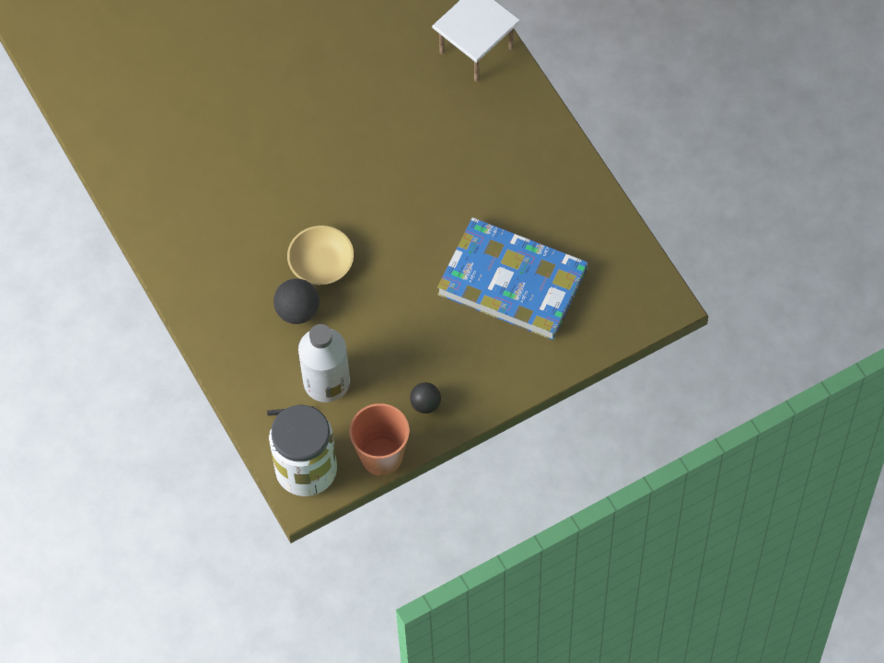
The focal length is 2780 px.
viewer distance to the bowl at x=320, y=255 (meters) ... 3.91
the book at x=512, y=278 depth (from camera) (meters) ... 3.87
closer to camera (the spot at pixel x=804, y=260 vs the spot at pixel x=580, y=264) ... spot at pixel x=580, y=264
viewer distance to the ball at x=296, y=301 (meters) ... 3.82
